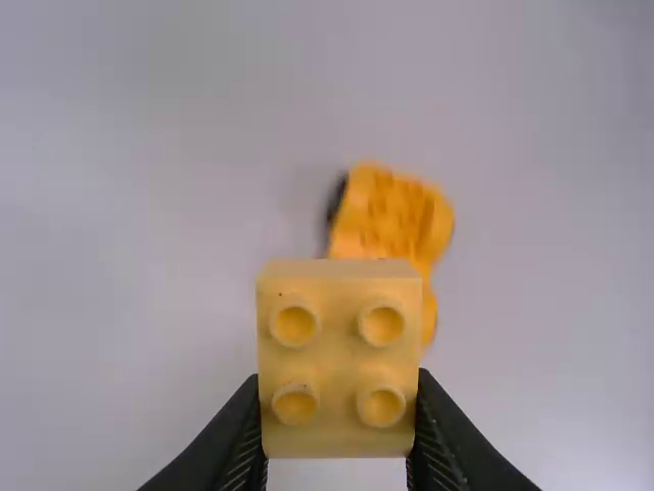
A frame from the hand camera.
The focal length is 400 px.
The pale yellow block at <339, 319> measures 3.2 cm across.
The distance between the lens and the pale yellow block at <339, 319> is 7.8 cm.
